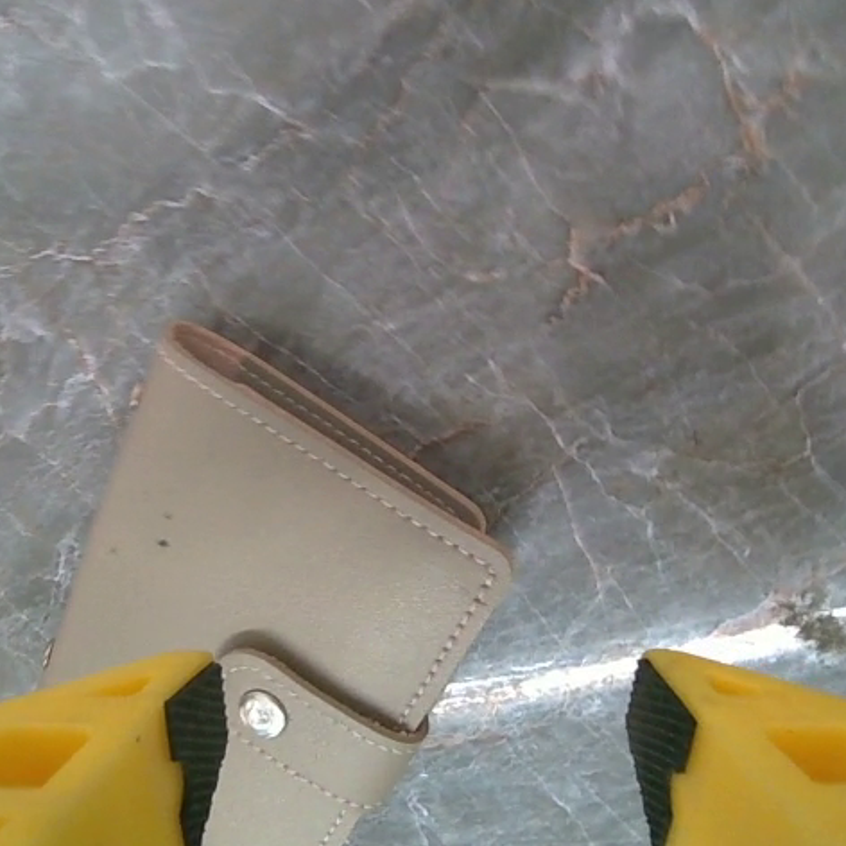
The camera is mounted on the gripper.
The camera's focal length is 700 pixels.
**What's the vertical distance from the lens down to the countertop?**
12.0 cm

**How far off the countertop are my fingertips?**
4.3 cm

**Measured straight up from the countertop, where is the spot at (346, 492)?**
1.7 cm

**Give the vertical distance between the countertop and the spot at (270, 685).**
2.3 cm

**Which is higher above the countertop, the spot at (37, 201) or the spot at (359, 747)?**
The spot at (359, 747)

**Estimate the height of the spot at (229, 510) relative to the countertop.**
1.9 cm

